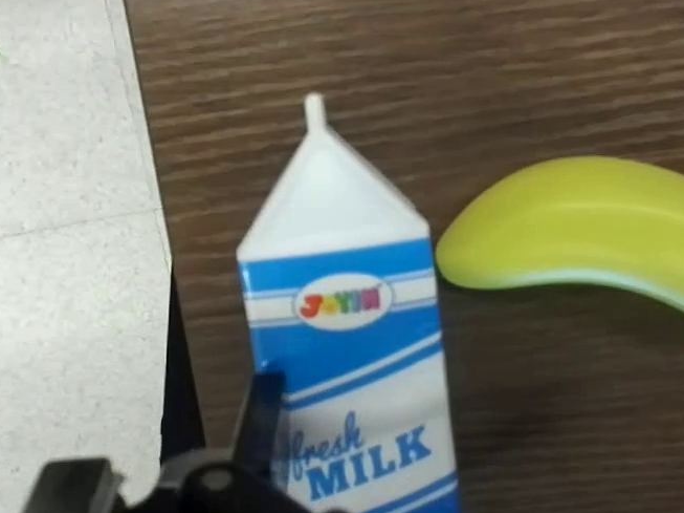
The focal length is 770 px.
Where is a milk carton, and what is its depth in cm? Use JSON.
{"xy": [362, 360], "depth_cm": 15.9}
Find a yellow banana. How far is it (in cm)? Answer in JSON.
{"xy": [623, 229], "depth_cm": 17.2}
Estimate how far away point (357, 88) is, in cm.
18.9
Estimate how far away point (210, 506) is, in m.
0.11
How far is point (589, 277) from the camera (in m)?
0.18
